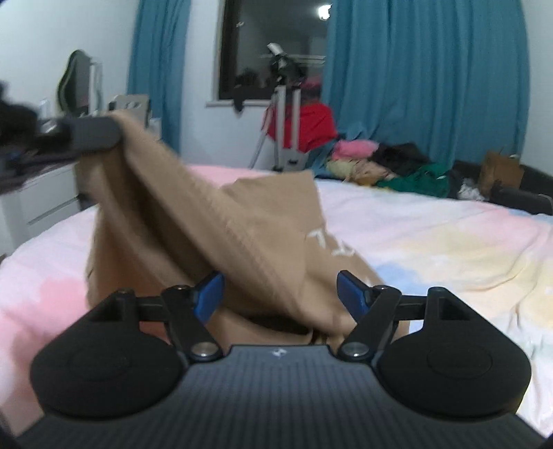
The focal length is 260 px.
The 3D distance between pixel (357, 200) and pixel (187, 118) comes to 1.60 m.
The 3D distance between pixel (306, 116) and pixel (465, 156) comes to 1.18 m.
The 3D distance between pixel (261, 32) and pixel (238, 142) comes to 0.86 m.
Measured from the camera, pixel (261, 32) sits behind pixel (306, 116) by 0.24 m.
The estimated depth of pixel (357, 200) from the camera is 0.60 m.
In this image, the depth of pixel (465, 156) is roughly 1.44 m.
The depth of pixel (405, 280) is 0.33 m.
